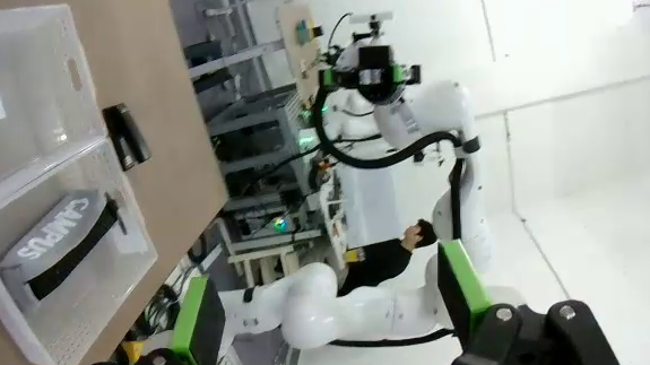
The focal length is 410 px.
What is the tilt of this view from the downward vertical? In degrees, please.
Approximately 78 deg
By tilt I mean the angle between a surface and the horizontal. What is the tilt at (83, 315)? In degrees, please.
Approximately 84 deg
